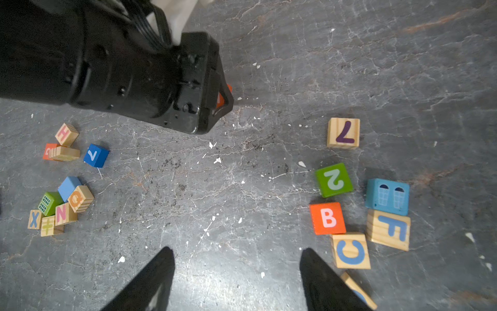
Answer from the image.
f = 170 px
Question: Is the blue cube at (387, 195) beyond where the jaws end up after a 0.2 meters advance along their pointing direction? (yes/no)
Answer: No.

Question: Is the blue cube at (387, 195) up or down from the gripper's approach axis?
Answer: Shift down.

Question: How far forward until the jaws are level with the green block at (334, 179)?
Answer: Around 0.097 meters forward.

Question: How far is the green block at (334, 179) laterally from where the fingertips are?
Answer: 0.102 meters right.

